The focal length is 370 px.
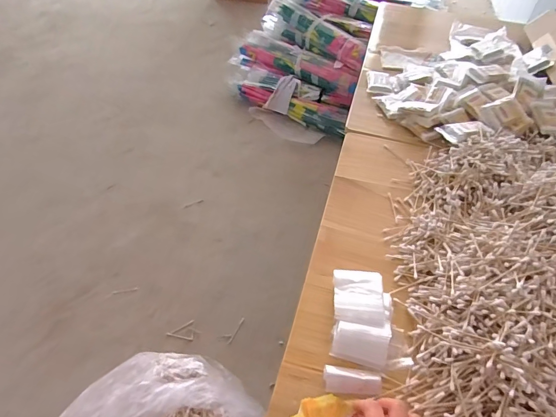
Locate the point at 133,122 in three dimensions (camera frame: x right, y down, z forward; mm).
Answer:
(-626, -372, 1619)

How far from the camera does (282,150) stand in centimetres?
141.6

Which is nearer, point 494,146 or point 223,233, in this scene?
point 494,146

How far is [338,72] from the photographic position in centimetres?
145.1

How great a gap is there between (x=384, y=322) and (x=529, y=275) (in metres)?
0.193

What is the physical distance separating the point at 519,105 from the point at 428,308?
0.462m

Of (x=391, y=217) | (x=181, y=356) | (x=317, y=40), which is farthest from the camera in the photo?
(x=317, y=40)

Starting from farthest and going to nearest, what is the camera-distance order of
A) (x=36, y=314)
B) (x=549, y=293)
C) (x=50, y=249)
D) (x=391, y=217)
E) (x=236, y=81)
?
(x=236, y=81), (x=50, y=249), (x=36, y=314), (x=391, y=217), (x=549, y=293)

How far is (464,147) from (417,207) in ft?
0.470

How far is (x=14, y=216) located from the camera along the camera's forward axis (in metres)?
1.169

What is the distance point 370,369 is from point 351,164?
37.2 cm

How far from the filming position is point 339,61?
1.444 meters

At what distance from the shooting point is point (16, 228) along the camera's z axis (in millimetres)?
1156

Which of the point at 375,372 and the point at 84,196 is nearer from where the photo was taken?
the point at 375,372

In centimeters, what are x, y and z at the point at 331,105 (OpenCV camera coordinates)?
(20.8, -39.9, 144.8)

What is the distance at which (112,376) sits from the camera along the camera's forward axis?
80.8 centimetres

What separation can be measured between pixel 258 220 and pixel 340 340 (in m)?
0.799

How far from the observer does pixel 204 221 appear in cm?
122.2

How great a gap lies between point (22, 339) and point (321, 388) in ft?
2.949

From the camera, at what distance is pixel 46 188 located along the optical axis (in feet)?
4.014

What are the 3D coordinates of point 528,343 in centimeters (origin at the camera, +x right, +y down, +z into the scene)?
(28.9, 15.6, 43.1)

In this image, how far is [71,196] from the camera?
123.0 cm

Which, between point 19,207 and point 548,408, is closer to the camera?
point 548,408
